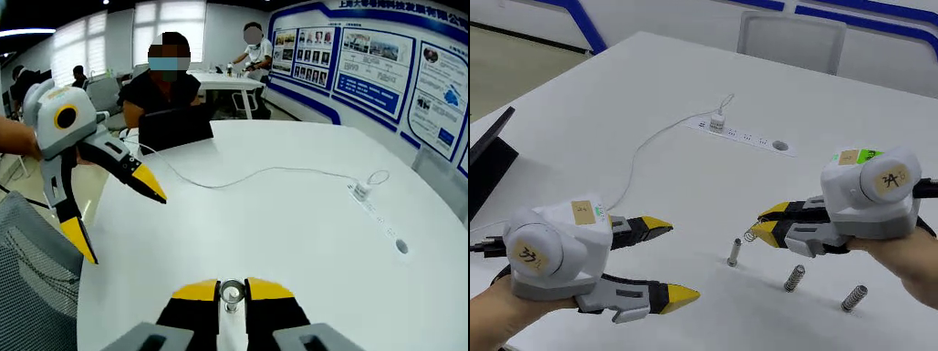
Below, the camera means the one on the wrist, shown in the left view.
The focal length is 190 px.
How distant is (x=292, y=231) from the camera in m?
0.310

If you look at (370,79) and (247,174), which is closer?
(247,174)

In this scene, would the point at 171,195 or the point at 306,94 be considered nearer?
the point at 171,195

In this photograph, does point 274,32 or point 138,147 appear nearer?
point 138,147

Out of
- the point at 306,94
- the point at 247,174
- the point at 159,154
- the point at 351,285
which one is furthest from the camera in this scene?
the point at 306,94

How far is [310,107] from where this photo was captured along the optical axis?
9.773 feet

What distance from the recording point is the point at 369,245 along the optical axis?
284mm

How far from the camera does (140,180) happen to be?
19.0 centimetres

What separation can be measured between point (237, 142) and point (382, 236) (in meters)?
0.476

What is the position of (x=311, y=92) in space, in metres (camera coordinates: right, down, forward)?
(1.299, -1.423, 2.859)

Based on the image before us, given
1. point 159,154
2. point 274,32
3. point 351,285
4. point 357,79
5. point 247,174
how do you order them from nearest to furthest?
point 351,285 < point 247,174 < point 159,154 < point 357,79 < point 274,32

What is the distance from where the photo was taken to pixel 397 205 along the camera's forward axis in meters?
0.391

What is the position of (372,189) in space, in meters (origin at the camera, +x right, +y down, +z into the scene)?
(0.391, 0.034, 0.440)

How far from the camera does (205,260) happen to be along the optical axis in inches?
10.02

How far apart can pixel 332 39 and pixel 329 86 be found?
0.791 m

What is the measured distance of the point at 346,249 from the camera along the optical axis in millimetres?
279

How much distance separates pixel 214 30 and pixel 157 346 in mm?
4811

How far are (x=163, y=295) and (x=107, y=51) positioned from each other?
490.9 cm

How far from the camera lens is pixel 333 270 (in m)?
0.245

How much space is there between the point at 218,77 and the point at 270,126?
187.8 cm

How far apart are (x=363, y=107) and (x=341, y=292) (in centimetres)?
248.0

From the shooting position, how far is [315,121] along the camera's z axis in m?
2.951

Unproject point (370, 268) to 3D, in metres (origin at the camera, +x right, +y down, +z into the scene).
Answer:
(0.238, 0.155, 0.241)
